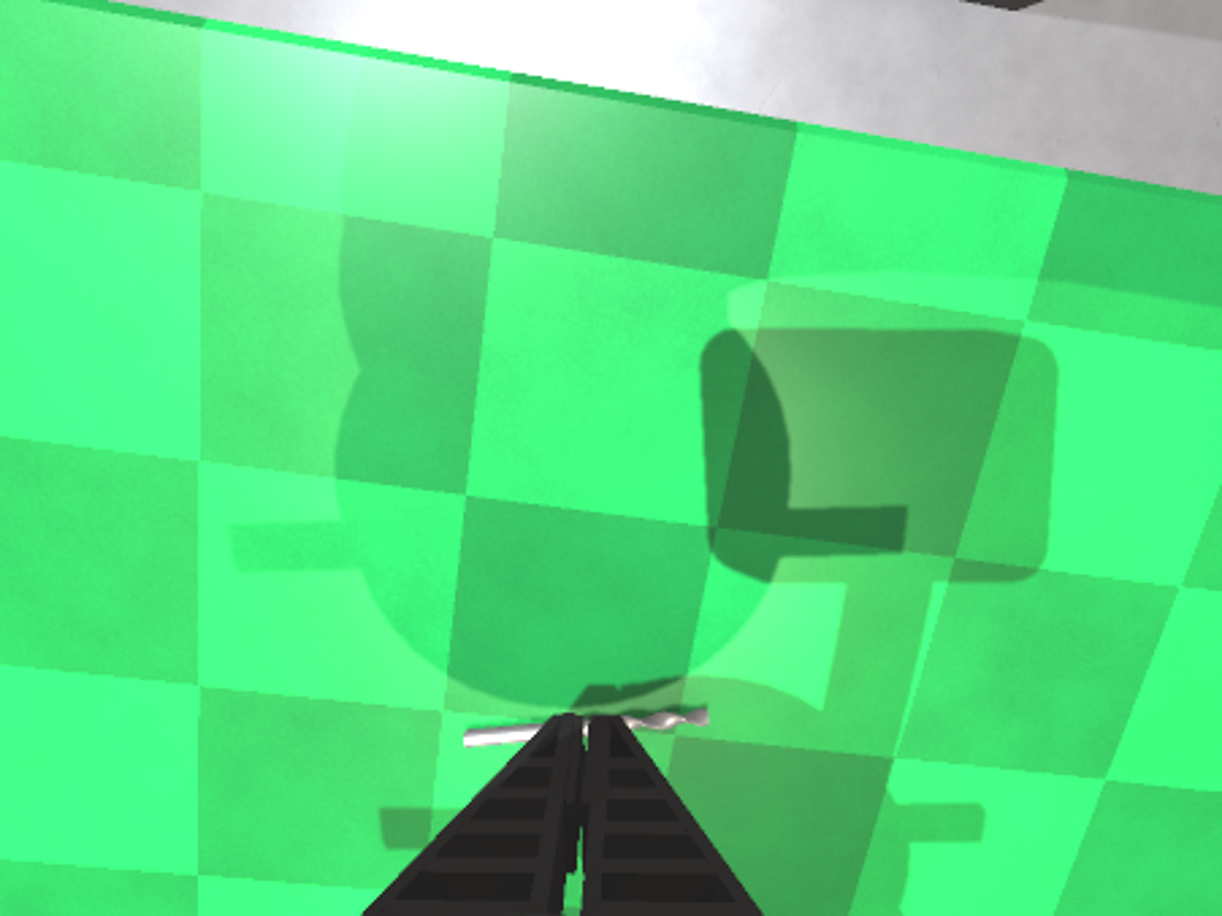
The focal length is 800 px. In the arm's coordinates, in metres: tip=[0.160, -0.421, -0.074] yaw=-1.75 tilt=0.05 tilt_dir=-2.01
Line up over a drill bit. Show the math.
Drill bit: pixel (527, 730)
Where the gripper would land: (589, 675)
Gap right in the picture ≈ -0.013 m
Gap up in the picture ≈ -0.012 m
Picture right, in the arm's axes = (cos(yaw), sin(yaw)) = (cos(-1.75), sin(-1.75)) = (-0.178, -0.984)
Picture up, in the arm's axes = (-sin(yaw), cos(yaw)) = (0.984, -0.178)
Move = gap right × picture right + gap up × picture up = -0.013 × (-0.178, -0.984) + (-0.012) × (0.984, -0.178) = (-0.009, 0.015) m
New position = tip + move = (0.160, -0.421) + (-0.009, 0.015) = (0.151, -0.406) m
Distance to move = √((-0.009)² + 0.015²) = 0.017 m
Lined up already (within 0.02 m)? 0.017 < 0.02, so yes
